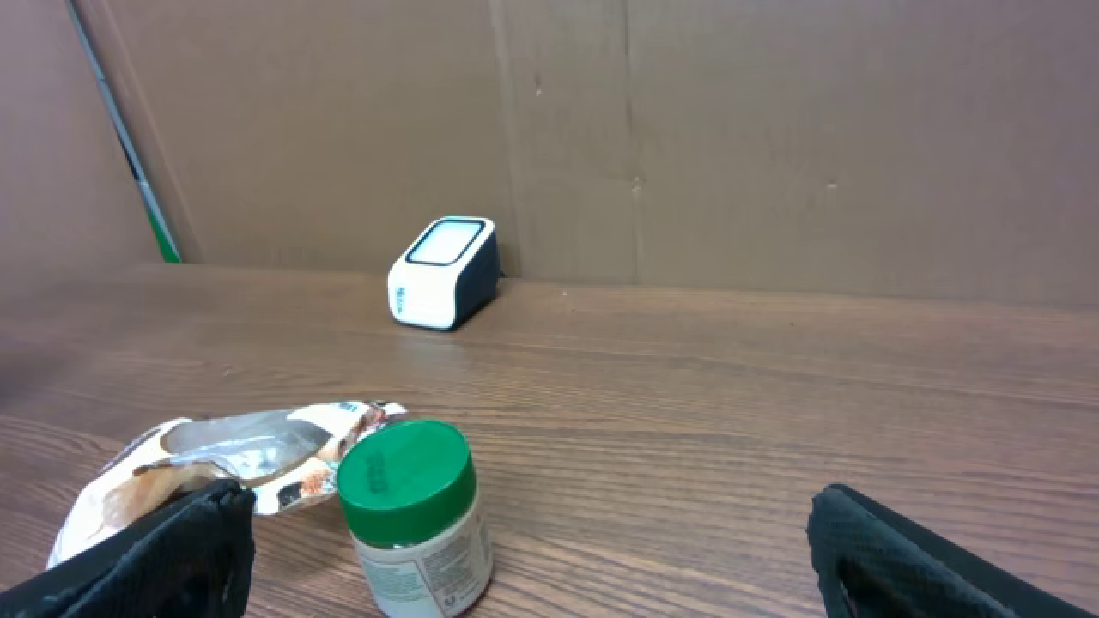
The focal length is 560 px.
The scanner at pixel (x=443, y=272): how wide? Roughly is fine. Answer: approximately 5 in
